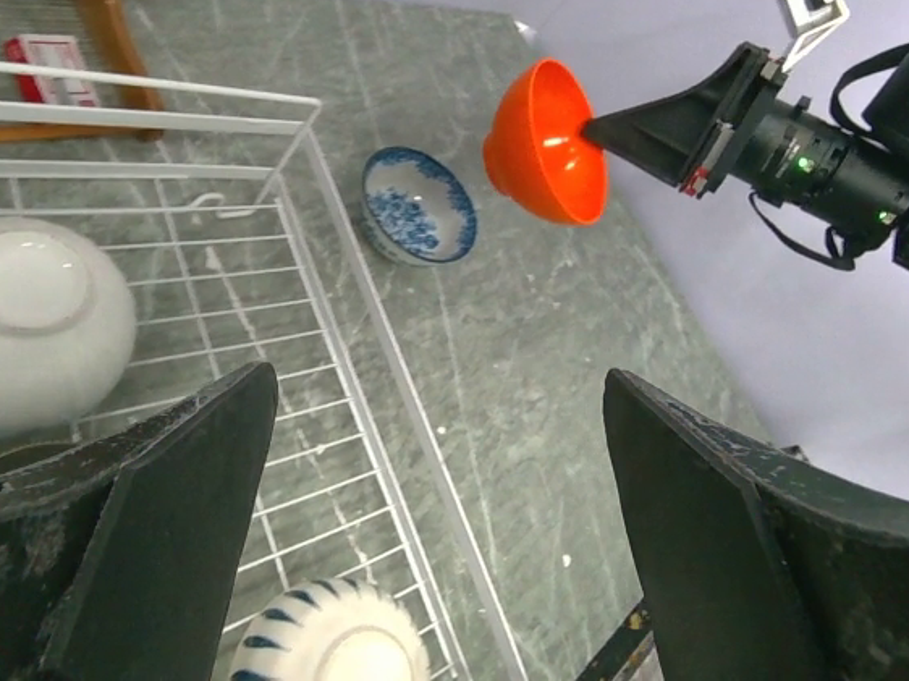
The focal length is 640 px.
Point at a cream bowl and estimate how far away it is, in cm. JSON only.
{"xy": [29, 304], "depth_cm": 29.1}
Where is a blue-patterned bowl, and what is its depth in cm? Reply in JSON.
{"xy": [418, 211], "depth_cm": 61.3}
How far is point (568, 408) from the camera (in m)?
0.634
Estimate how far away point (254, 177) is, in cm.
48.4
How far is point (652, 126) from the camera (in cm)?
44.2
